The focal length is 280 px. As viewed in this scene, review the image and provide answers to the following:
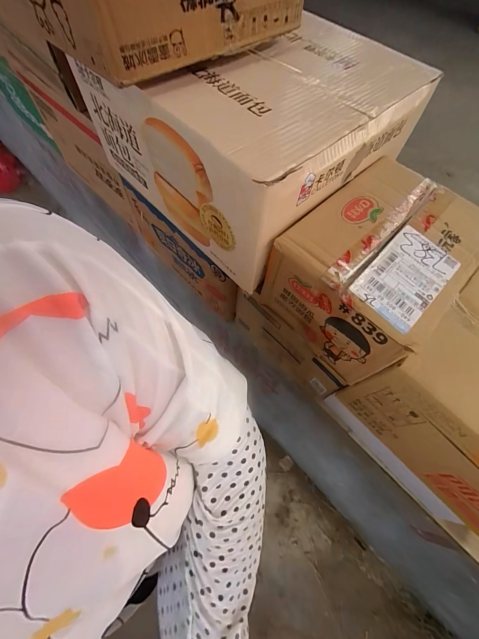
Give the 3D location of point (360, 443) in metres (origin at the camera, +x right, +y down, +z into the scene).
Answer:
(0.237, 0.233, 0.580)

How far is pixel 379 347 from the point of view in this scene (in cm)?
31.3

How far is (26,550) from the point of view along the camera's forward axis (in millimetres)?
165

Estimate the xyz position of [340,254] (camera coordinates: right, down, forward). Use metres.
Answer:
(0.115, -0.077, 0.313)

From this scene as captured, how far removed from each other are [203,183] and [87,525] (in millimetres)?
312

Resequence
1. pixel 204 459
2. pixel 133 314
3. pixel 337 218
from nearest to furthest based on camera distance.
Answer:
pixel 133 314 < pixel 204 459 < pixel 337 218

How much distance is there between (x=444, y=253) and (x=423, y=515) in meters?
0.502

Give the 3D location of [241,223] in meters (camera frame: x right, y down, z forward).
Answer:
(0.003, -0.113, 0.313)

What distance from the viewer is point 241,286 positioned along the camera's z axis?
427mm

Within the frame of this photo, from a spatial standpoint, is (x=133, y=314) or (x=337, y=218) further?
(x=337, y=218)

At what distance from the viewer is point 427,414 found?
13.03 inches

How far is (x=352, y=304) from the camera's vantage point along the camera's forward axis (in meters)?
0.297

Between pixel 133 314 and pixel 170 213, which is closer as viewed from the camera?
pixel 133 314

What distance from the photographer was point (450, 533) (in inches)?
20.71

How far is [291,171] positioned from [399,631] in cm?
155.7

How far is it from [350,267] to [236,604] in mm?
360

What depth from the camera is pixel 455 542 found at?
0.523 m

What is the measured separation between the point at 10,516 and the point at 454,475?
1.478ft

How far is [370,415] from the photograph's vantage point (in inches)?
17.18

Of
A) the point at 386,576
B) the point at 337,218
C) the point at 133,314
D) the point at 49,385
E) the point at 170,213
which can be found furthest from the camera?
the point at 386,576

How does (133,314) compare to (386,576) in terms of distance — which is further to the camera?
(386,576)

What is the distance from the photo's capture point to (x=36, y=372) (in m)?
0.151
